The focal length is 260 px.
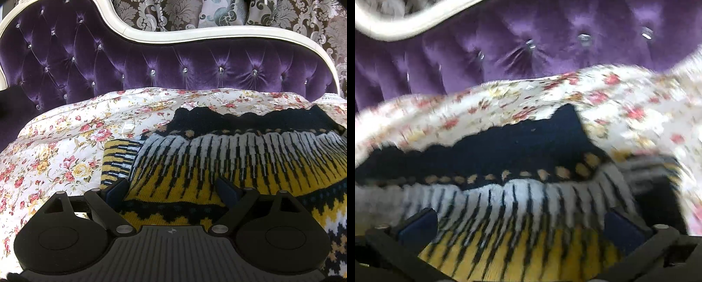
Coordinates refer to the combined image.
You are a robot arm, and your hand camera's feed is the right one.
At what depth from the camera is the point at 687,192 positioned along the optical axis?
162 millimetres

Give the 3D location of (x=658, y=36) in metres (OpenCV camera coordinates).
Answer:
(0.187, -0.151, 0.315)

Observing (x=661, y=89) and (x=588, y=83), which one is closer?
(x=661, y=89)

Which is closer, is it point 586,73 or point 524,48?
point 586,73

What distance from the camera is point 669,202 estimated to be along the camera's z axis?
0.442ft

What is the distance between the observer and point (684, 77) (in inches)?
11.53

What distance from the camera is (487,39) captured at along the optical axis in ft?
1.30

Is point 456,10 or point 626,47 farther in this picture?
point 456,10

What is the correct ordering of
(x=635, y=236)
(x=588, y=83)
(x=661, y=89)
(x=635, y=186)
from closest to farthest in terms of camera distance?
(x=635, y=236)
(x=635, y=186)
(x=661, y=89)
(x=588, y=83)

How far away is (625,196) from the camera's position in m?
0.16

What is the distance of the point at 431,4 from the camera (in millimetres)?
448

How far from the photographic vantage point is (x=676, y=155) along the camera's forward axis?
0.19 metres

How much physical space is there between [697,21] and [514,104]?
0.973 ft

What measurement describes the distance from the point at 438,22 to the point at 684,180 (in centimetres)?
45.8

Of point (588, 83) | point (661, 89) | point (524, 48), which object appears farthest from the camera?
point (524, 48)

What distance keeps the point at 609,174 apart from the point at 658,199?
4.2cm

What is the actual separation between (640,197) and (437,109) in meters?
0.31

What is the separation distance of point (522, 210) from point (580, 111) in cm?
15.1

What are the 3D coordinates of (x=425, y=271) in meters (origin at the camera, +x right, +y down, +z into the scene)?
(-0.028, 0.035, 0.059)

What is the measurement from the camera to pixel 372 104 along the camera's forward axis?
0.53 meters

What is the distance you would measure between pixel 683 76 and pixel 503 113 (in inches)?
9.86

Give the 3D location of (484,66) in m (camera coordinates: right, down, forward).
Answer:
(-0.074, -0.126, 0.420)

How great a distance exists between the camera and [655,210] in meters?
0.14
